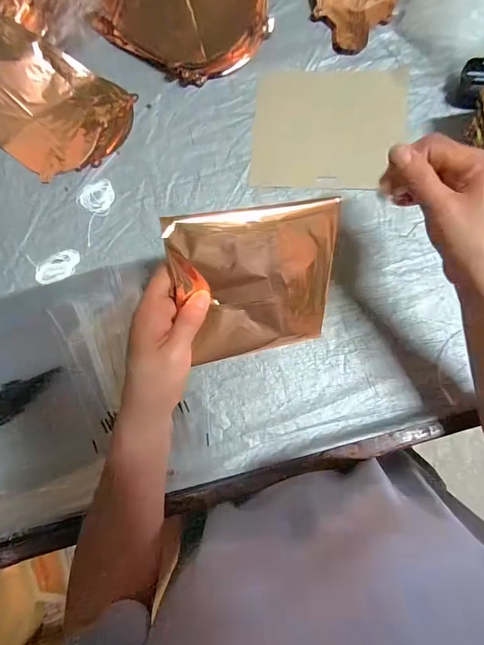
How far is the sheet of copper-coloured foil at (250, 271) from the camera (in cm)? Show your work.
Opposite edges: (161, 238), (339, 216)
Actual size ≈ 15.9 cm
Size in the image = √((339 - 161)² + (238 - 216)²) = 179 px
Focal length ≈ 360 px
Distance = focal length × actual size / size in the image = 360 × 15.9 / 179 = 32.0 cm
